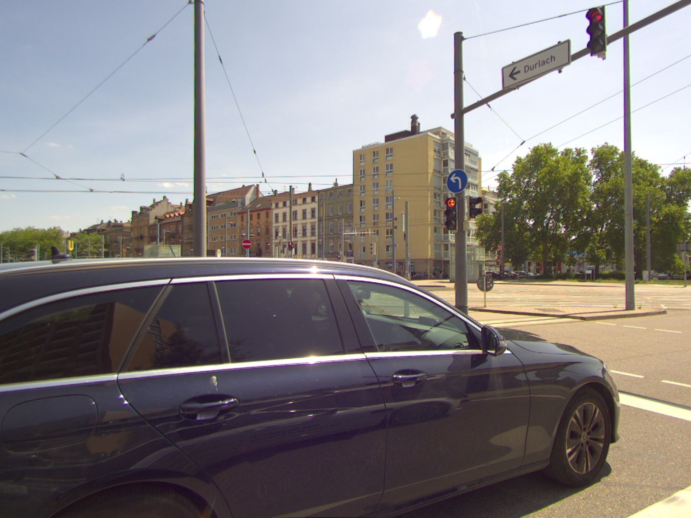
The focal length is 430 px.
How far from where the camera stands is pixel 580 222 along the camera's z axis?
62.3 metres

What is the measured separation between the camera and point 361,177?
7780 centimetres

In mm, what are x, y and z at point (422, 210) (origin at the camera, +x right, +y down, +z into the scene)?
(12276, -7510, 69050)

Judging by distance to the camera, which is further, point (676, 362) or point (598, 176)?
point (598, 176)

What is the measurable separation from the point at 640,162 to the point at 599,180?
16.7m

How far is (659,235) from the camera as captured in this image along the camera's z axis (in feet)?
211

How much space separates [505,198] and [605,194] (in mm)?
13668

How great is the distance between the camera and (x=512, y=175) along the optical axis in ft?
230

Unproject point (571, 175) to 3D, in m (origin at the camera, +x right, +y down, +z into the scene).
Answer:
(31.41, -11.18, 60.68)

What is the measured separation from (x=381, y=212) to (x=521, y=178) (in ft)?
77.7

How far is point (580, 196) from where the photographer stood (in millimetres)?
61716

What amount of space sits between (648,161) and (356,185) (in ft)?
162

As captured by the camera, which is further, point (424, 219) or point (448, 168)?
point (424, 219)

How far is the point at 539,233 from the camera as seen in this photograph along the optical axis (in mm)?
64268

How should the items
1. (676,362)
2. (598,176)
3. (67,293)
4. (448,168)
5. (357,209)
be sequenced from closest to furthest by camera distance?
1. (67,293)
2. (676,362)
3. (448,168)
4. (598,176)
5. (357,209)

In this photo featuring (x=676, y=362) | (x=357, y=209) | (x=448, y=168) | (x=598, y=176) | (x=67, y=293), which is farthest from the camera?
(x=357, y=209)

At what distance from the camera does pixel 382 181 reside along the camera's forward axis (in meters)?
74.3

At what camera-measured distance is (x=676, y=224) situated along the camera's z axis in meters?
64.0

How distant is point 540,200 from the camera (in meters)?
62.6

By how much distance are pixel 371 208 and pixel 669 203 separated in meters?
43.7

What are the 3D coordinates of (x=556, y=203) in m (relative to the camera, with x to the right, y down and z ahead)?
(30.00, -7.59, 61.87)

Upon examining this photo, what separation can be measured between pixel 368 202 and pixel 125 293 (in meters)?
75.3

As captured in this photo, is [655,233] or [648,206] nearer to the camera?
[648,206]
